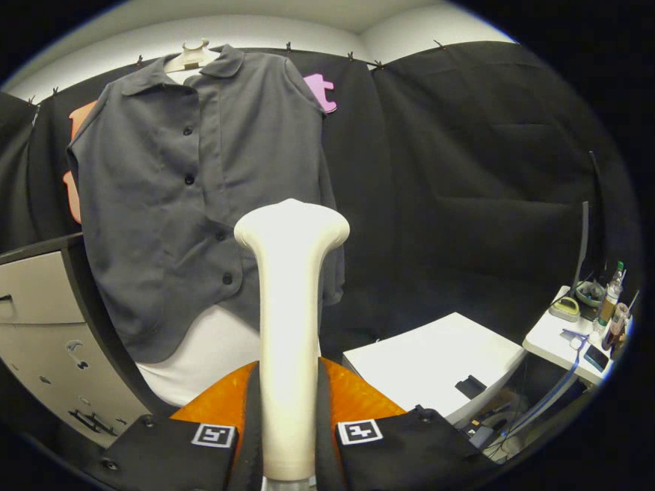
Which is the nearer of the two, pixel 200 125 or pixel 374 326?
pixel 200 125

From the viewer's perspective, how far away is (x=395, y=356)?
0.67 m

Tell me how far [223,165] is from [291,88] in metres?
0.23

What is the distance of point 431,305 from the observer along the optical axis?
126.2cm

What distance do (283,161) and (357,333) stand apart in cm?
122.1

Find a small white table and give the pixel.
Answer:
(566, 337)

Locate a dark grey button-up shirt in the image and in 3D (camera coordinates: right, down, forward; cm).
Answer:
(177, 198), at (-24.2, -9.4, 34.3)

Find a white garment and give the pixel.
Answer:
[200,356]

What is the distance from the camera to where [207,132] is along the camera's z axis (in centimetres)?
34.5

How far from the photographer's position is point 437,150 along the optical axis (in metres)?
1.12

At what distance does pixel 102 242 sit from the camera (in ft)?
0.95

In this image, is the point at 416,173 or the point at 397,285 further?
the point at 397,285

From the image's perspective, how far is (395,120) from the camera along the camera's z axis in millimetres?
1227

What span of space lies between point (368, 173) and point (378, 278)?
2.196ft

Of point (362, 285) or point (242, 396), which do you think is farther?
point (362, 285)

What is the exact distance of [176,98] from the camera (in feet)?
1.00

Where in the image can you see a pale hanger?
(191, 54)

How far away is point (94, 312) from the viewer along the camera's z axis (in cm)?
29.7

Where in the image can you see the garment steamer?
[289, 318]

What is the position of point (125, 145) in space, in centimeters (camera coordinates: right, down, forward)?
(-34.8, -22.0, 29.0)

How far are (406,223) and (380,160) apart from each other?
1.388 ft

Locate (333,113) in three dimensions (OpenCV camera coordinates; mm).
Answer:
(62, -790, 1114)
